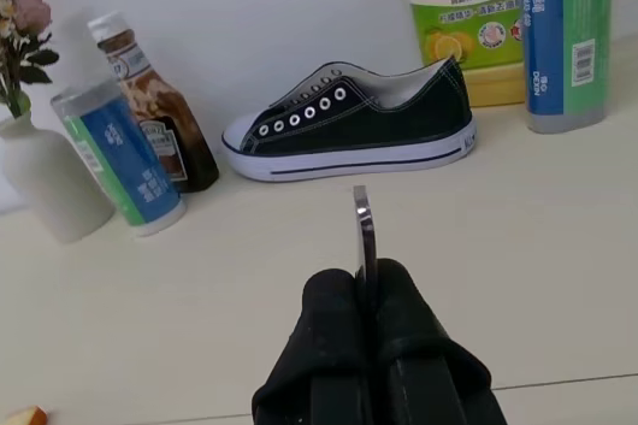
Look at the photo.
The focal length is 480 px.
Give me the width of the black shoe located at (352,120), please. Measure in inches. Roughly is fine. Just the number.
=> 4
